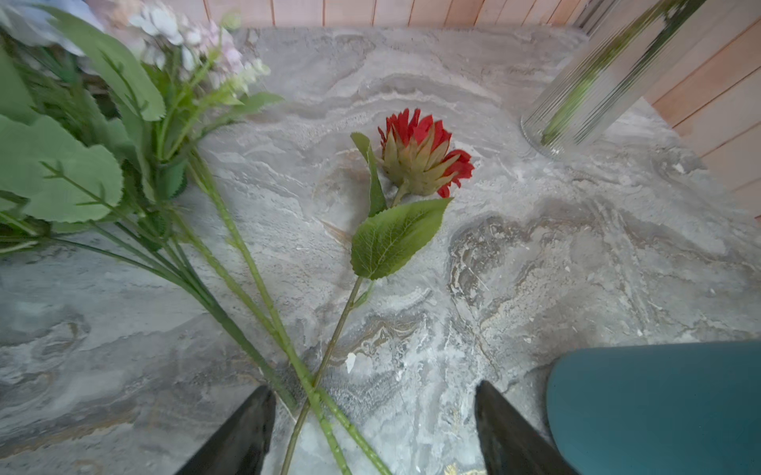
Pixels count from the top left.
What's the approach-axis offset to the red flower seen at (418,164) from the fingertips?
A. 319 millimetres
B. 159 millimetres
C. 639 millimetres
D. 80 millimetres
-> B
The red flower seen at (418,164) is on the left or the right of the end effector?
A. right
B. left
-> A
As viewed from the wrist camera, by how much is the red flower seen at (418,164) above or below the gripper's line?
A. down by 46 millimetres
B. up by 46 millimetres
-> B
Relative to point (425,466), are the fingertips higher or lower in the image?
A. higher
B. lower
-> A
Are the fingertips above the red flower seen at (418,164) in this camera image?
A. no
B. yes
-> A
